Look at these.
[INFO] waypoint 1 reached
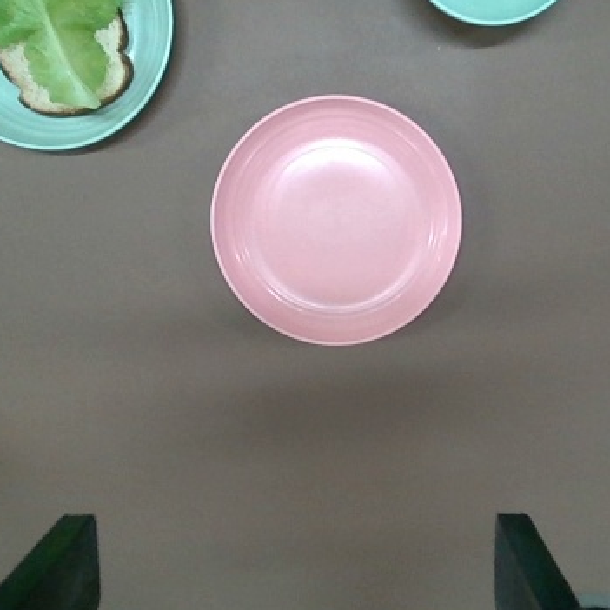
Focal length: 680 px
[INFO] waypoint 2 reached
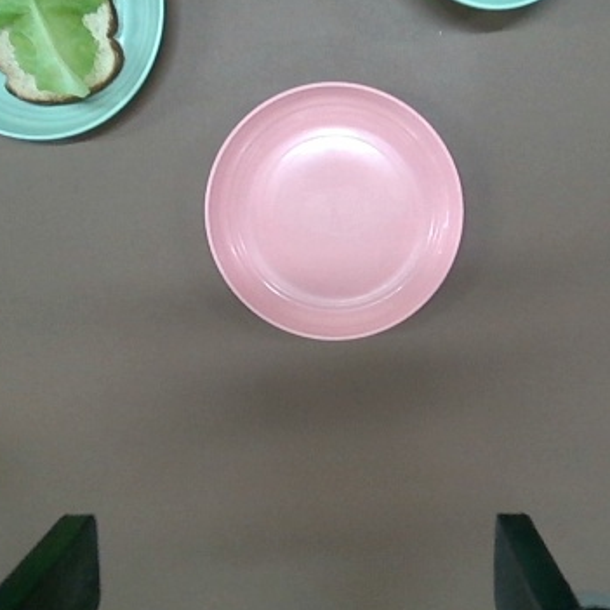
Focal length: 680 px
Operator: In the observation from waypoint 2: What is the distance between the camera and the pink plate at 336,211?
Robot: about 535 mm
